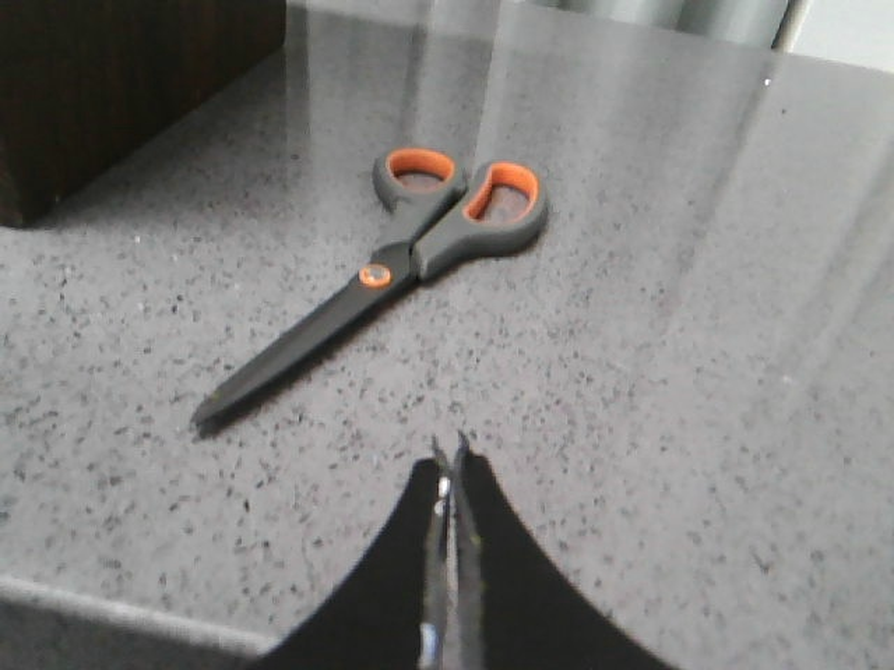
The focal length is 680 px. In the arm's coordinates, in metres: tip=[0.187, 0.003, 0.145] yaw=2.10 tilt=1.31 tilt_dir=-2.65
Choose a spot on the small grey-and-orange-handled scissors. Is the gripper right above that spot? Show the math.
Small grey-and-orange-handled scissors: pixel (391, 265)
Going straight down, the gripper lands at: (437, 622)
Error right in the picture ≈ -0.015 m
Error up in the picture ≈ 0.120 m
Picture right, in the arm's axes = (cos(yaw), sin(yaw)) = (cos(2.10), sin(2.10)) = (-0.505, 0.863)
Picture up, in the arm's axes = (-sin(yaw), cos(yaw)) = (-0.863, -0.505)
Move = error right × picture right + error up × picture up = -0.015 × (-0.505, 0.863) + 0.120 × (-0.863, -0.505) = (-0.096, -0.074) m
New position = tip + move = (0.187, 0.003) + (-0.096, -0.074) = (0.091, -0.071) m
Distance to move = √((-0.096)² + (-0.074)²) = 0.121 m
Lined up (within 0.02 m)? 0.121 ≥ 0.02, so no
